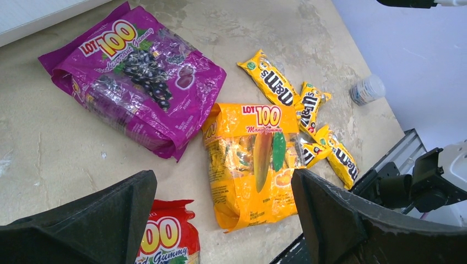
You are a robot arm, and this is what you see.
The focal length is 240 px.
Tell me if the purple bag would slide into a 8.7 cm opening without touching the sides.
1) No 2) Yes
1)

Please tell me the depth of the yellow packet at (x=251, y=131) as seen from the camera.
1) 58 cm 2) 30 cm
2)

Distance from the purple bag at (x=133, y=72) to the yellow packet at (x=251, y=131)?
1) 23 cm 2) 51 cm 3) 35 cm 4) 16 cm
4)

